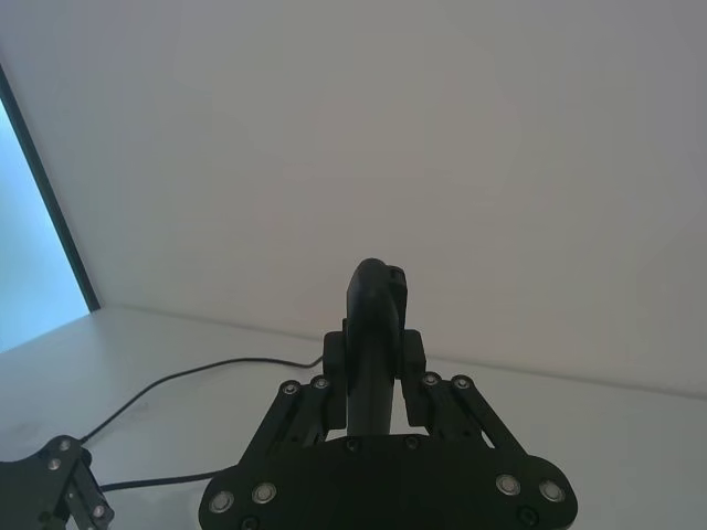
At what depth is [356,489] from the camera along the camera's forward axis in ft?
0.330

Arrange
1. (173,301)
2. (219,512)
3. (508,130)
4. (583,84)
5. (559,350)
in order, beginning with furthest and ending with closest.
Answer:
1. (173,301)
2. (559,350)
3. (508,130)
4. (583,84)
5. (219,512)

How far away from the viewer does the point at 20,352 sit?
70.6cm

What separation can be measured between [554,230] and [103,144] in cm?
70.6

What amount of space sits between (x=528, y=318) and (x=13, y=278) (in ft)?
3.119

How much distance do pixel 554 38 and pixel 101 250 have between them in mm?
849

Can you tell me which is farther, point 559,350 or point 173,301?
point 173,301

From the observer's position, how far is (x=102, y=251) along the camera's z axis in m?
0.856

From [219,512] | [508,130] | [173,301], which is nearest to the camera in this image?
[219,512]

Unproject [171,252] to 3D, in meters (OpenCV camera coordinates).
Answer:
(-0.317, -0.022, 0.747)

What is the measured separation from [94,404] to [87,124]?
46.4 centimetres

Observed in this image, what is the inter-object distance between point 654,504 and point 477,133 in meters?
0.341

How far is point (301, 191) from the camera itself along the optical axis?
56.0cm

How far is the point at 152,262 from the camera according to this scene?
78.5 centimetres

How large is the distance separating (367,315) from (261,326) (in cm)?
58.5

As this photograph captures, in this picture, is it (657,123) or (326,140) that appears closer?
(657,123)

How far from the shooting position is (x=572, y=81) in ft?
1.234

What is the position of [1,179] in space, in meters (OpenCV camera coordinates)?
(-0.664, -0.161, 0.806)

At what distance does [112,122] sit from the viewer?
689mm

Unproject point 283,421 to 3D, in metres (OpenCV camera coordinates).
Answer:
(-0.022, 0.048, 0.133)

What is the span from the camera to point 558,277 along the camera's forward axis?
17.71 inches

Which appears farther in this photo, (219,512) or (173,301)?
(173,301)

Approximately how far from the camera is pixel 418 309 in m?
0.548
